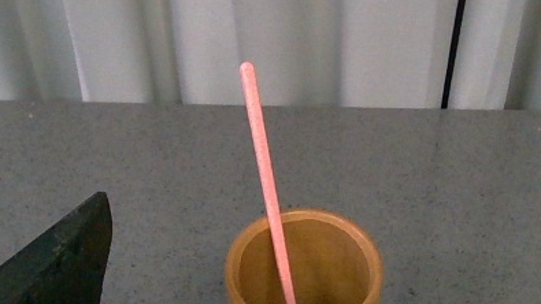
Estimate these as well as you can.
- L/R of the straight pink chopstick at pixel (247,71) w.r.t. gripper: Left
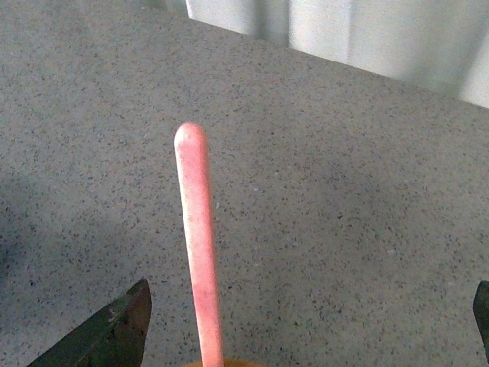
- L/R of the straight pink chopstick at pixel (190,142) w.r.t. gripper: Left
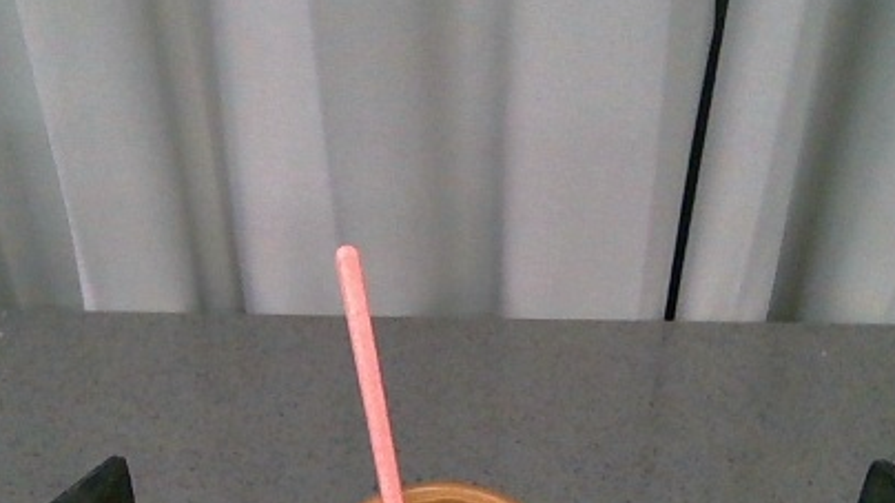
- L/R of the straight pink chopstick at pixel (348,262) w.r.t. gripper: Left
